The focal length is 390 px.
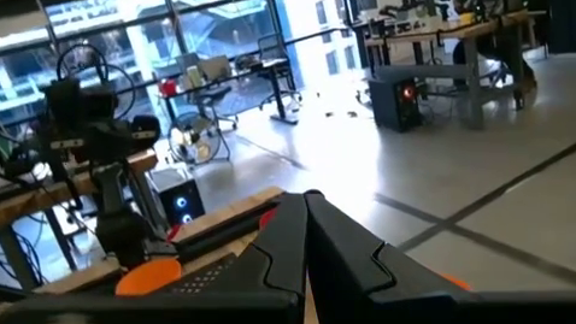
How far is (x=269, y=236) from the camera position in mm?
79

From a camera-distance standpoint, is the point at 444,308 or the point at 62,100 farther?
the point at 62,100

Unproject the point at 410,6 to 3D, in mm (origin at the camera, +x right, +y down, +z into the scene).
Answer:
(1203, -1533, 3858)

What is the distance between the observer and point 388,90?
3.772 metres

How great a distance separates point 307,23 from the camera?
5.322m

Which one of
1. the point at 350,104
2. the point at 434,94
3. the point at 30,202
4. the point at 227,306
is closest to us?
the point at 227,306

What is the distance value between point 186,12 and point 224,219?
4.421m

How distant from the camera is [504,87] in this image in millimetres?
3481

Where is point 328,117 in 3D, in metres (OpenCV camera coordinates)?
(0.505, -0.566, 4.985)

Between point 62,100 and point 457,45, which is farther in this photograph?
point 457,45

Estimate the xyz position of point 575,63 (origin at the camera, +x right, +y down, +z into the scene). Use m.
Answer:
(3.220, -1.109, 4.440)

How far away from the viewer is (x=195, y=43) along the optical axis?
4.859 m

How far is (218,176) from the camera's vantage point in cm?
393.3

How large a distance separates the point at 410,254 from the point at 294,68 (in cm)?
381.5

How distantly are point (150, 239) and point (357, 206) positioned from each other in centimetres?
198.3

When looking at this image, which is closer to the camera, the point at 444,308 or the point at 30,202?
the point at 444,308

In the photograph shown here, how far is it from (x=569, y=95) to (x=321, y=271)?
4.286 metres

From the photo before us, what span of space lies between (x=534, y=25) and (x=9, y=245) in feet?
15.347

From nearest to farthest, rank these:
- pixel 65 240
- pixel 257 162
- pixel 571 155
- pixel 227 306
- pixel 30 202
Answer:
1. pixel 227 306
2. pixel 30 202
3. pixel 571 155
4. pixel 65 240
5. pixel 257 162

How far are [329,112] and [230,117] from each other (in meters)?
1.332

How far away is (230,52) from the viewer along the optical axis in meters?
5.041

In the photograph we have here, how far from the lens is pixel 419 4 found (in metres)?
3.818

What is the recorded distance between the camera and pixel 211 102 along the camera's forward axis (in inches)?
198.87
